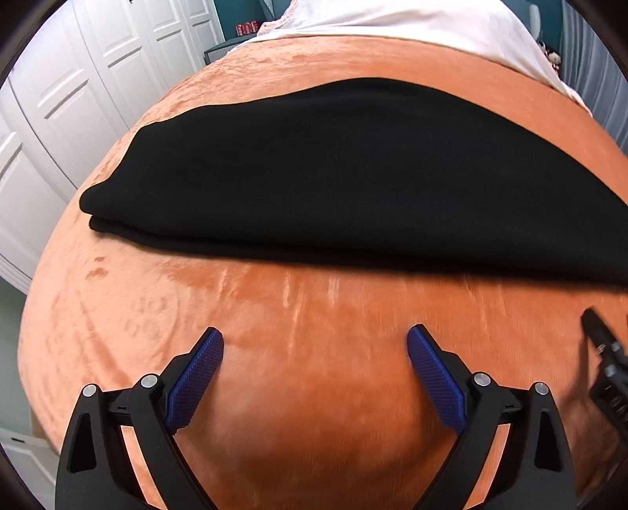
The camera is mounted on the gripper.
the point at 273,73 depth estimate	34.7 cm
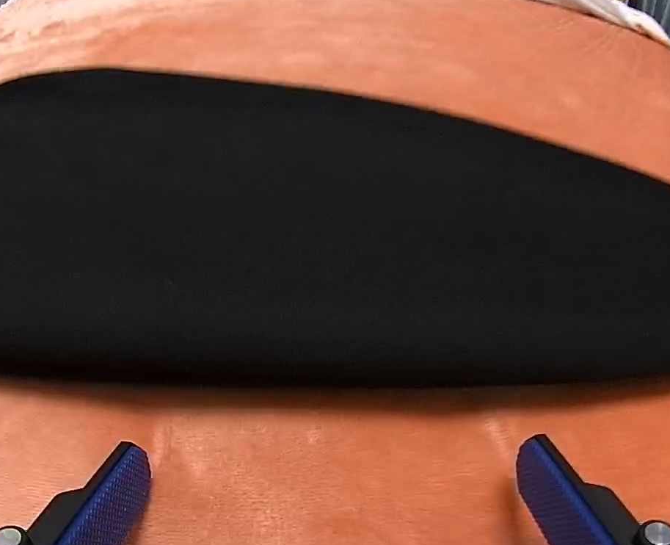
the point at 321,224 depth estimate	17.6 cm
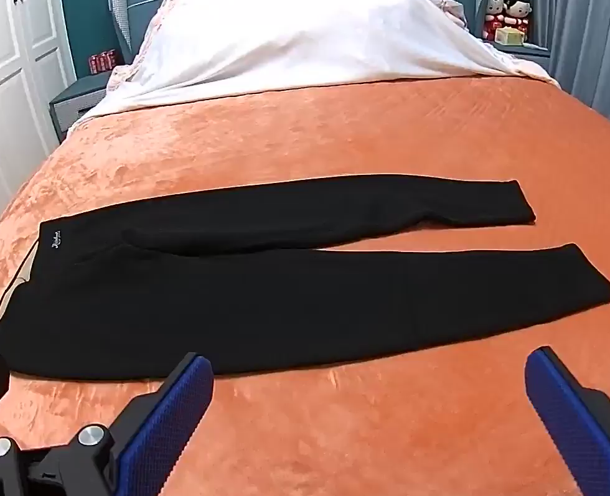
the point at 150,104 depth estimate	115.5 cm
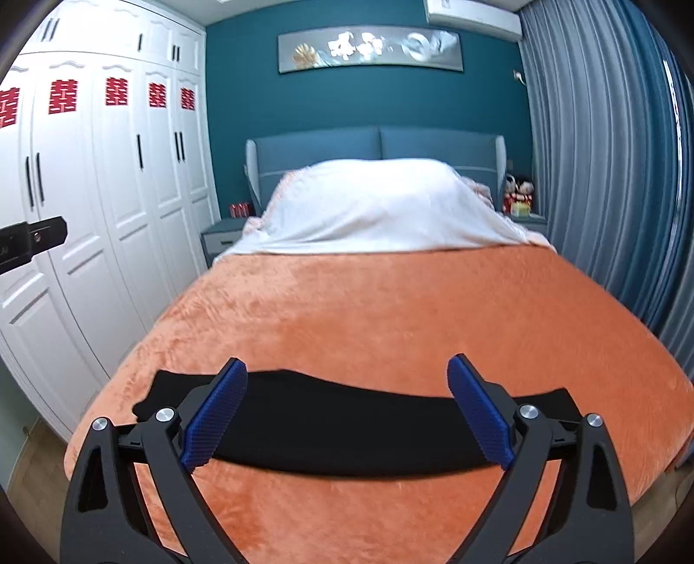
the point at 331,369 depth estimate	58.6 cm
